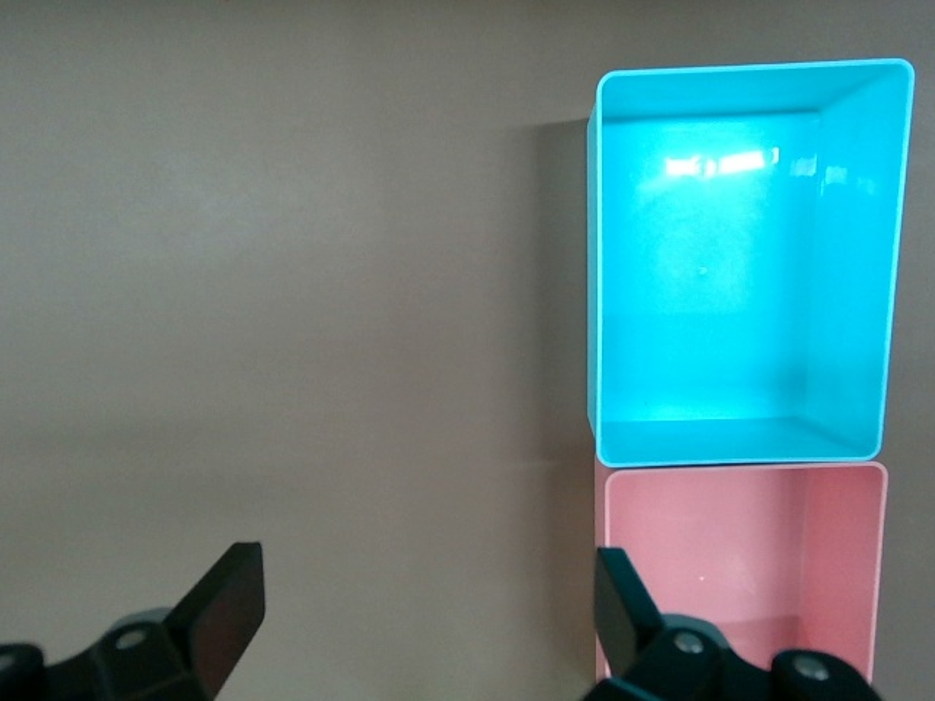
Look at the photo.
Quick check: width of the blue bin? 24.5 cm
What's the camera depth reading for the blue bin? 53.9 cm
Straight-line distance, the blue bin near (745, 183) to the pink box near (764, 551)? 38.1 cm
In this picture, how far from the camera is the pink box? 59.5 cm
